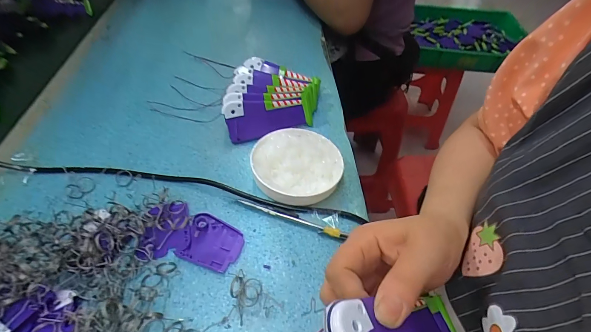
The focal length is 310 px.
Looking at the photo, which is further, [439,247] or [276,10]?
[276,10]

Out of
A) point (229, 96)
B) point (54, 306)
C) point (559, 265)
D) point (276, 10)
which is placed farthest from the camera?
point (276, 10)

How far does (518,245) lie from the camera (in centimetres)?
20.9

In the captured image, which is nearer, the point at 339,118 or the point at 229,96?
the point at 229,96

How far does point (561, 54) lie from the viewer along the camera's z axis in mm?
253

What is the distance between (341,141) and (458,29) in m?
1.120

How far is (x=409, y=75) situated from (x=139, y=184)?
0.771 m

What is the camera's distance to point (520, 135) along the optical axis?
0.812ft

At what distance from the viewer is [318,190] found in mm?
363

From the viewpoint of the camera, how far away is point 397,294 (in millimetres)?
189

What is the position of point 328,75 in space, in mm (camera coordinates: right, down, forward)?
(57, -153, 529)

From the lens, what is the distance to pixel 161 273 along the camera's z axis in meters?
0.296

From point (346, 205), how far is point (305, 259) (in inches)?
3.20

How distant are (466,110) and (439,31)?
371 millimetres

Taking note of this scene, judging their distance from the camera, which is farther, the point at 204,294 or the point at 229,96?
the point at 229,96

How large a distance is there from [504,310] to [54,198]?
16.56 inches

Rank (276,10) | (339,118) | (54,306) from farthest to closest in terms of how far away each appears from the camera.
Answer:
(276,10) → (339,118) → (54,306)

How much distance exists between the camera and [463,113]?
1374mm

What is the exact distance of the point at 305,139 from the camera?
1.279 feet

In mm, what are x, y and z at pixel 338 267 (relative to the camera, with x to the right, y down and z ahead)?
(29, 68, 209)

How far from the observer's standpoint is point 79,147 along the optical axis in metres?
0.383

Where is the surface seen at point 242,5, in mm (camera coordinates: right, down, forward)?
(-121, -363, 704)

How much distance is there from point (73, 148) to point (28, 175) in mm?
52
